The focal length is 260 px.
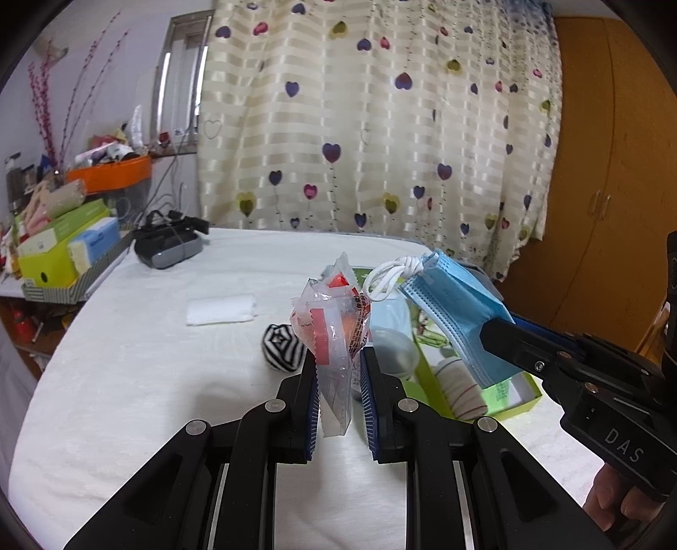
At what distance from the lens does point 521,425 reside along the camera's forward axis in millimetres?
233

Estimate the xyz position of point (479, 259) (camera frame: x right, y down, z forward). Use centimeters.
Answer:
(63.4, -12.6, 104.5)

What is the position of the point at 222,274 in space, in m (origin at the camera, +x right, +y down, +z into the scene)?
(-0.205, -0.023, 0.432)

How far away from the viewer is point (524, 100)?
0.61 m

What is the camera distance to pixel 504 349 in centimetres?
10.6

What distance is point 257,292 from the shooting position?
40.4 cm

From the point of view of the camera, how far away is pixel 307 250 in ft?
1.81

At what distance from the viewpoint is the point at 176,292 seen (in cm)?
36.8

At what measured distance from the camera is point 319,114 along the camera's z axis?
0.65m

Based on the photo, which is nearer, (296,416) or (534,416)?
(296,416)

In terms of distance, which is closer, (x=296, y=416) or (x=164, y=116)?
(x=296, y=416)

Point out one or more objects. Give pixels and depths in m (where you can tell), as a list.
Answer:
- white tablecloth (126,381): 0.215 m
- clear plastic packet (334,339)

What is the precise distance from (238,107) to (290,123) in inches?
6.28

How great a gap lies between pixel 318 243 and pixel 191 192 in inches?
19.25

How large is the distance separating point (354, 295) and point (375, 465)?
18.9 cm

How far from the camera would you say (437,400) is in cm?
24.3

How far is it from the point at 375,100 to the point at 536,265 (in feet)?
3.00

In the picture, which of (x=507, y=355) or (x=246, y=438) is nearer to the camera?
(x=246, y=438)
